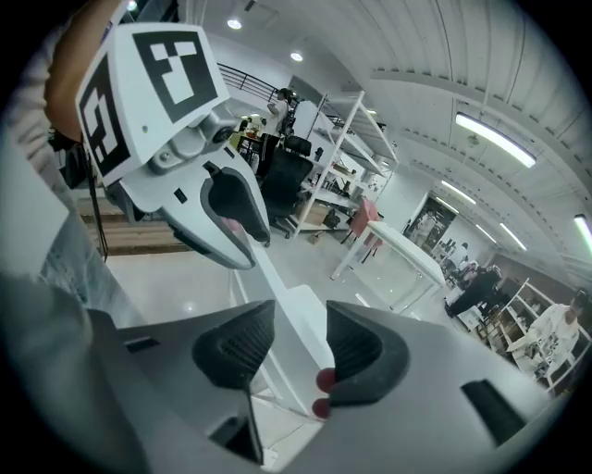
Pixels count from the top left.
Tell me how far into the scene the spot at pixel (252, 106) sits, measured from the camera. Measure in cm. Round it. The z-distance from the camera to the spot at pixel (252, 106) is 515 cm.
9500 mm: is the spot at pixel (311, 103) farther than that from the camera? no
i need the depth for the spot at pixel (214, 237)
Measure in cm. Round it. The depth of the spot at pixel (214, 237) is 10 cm.
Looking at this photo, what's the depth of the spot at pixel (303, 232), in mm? Looking through the camera, the spot at pixel (303, 232) is about 2241 mm away.
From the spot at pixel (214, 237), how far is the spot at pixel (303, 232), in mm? The distance of the spot at pixel (214, 237) from the spot at pixel (303, 232) is about 2150 mm.
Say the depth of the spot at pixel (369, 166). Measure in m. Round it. The camera is separated from the spot at pixel (369, 166) by 2.46 m.
